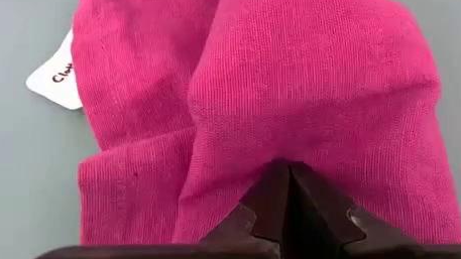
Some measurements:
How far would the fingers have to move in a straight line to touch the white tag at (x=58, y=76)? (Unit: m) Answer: 0.122 m in a straight line.
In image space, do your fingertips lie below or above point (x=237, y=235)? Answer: In the image, the fingertips are above point (x=237, y=235).
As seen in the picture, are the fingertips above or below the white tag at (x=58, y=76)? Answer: The fingertips appear below the white tag at (x=58, y=76) in the picture.
